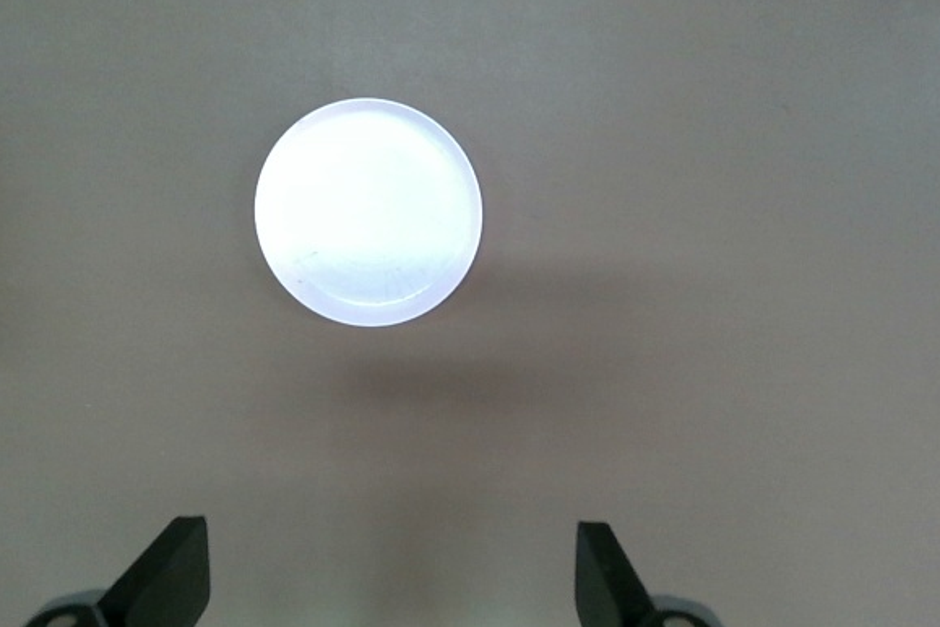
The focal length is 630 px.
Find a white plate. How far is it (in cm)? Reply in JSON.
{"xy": [369, 213], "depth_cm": 52.3}
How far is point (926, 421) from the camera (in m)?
0.579
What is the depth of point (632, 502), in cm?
59.7
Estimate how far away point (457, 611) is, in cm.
62.7
